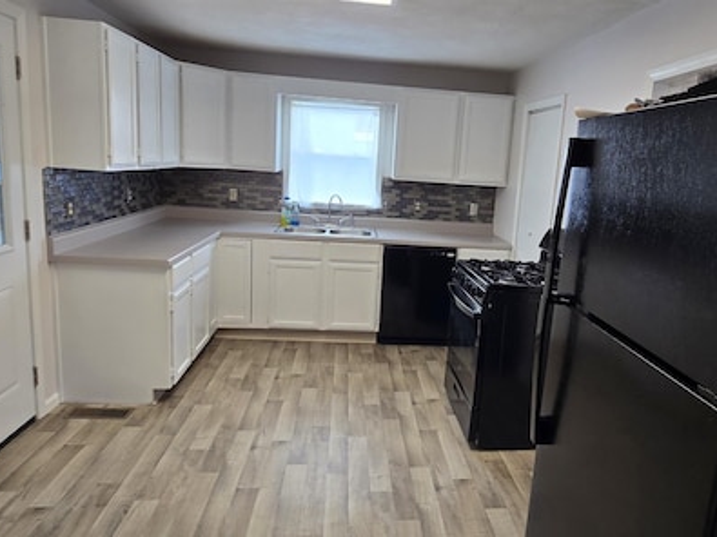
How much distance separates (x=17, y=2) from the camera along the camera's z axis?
9.08 feet

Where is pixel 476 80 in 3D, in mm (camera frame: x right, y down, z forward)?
(1025, -1618, 4842)

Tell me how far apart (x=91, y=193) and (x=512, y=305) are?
2620 mm

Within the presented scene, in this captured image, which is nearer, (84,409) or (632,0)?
(632,0)

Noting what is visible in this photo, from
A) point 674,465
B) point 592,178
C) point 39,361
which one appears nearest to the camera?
point 674,465

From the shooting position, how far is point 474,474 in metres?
2.68

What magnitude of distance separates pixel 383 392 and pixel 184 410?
1179 mm

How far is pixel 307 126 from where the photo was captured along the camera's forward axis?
16.0 ft

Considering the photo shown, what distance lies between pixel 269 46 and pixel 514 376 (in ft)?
10.1

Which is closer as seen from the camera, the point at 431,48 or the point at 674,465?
the point at 674,465

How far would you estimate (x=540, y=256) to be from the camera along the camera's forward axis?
12.3 ft

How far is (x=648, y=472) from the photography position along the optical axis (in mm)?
991

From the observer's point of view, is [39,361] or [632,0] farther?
[39,361]

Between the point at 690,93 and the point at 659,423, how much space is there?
24.0 inches

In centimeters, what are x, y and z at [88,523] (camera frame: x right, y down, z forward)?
(-103, 98, 230)

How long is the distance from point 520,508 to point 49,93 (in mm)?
2999

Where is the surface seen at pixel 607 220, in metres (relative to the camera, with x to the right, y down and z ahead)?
(0.54, -0.11, 1.20)

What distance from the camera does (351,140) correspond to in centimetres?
494

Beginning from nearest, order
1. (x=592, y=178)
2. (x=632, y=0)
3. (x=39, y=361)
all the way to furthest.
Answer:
(x=592, y=178)
(x=632, y=0)
(x=39, y=361)

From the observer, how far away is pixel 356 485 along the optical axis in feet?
8.43

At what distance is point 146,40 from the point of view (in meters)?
4.47

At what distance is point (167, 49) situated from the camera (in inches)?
183

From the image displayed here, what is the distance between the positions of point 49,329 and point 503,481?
2478 millimetres
